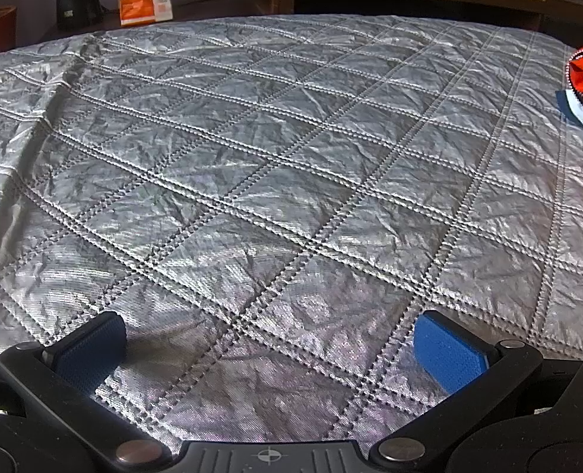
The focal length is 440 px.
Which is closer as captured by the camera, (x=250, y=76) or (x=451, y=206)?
(x=451, y=206)

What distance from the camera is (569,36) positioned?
3.461ft

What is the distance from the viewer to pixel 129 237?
19.5cm

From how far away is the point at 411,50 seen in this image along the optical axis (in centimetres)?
41.3

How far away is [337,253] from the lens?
7.57 inches

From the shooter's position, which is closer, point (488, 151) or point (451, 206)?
point (451, 206)

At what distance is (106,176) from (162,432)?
15.4cm

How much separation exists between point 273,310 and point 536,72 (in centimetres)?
41.6

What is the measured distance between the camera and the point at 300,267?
7.33 inches

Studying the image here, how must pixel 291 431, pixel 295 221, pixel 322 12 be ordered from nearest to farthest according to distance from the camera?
pixel 291 431 < pixel 295 221 < pixel 322 12

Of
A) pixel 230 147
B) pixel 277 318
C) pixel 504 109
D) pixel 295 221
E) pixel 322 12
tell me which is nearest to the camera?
pixel 277 318

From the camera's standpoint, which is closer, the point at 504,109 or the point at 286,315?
the point at 286,315

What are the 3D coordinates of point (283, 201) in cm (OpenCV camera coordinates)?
(-0.4, -1.7, 21.7)

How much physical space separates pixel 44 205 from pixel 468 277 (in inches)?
8.38

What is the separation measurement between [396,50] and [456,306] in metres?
0.32

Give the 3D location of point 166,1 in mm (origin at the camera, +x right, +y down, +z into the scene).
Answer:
(-299, -570, 942)

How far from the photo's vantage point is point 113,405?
0.13 meters

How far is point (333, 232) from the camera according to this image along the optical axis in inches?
7.97

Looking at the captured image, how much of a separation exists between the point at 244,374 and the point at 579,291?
15.5cm

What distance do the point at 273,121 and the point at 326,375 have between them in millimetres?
183

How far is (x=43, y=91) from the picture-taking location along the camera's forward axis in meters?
0.33

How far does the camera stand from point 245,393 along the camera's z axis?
141mm

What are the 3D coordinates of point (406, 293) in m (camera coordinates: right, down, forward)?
(0.047, 0.023, 0.175)
